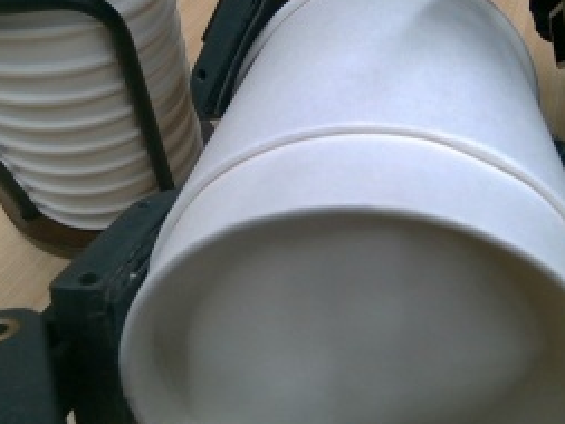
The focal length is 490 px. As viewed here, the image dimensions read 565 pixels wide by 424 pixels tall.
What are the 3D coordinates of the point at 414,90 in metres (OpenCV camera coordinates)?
(0.019, -0.018, 0.068)

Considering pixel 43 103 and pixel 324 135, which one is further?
pixel 43 103

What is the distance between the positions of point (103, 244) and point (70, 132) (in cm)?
11.5

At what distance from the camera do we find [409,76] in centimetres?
7.1

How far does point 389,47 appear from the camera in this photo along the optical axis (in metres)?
0.077

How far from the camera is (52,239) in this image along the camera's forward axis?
22.7 cm

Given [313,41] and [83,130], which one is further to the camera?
[83,130]

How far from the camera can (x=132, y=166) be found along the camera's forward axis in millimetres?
203

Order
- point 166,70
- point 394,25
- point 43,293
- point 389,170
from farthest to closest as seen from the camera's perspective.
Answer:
point 43,293 → point 166,70 → point 394,25 → point 389,170

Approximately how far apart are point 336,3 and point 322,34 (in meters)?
0.012

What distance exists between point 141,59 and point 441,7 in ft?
0.381

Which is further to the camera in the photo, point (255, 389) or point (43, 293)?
point (43, 293)

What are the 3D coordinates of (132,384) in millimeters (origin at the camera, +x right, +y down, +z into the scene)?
(-22, 26, 76)

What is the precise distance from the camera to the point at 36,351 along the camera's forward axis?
0.065m

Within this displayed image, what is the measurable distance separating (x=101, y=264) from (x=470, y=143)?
0.186ft

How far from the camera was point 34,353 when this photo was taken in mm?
65

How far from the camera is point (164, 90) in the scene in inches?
7.50

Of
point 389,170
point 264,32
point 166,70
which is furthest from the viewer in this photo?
point 166,70

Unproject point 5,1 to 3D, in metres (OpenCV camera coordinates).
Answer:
(-0.074, -0.057, 0.133)

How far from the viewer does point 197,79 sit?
12.9cm

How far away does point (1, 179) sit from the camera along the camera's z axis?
20.7 cm
